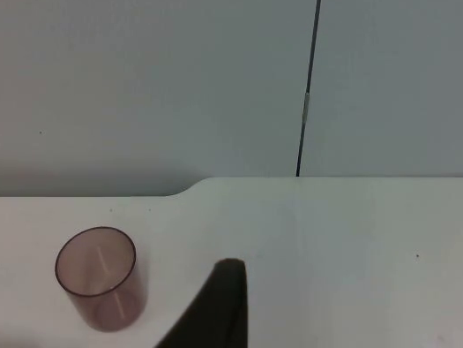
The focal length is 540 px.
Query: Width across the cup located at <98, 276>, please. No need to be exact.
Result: ~7 centimeters
